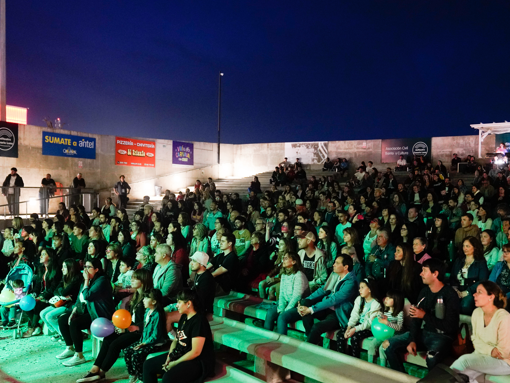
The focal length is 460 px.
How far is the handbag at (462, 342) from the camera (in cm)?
433.2
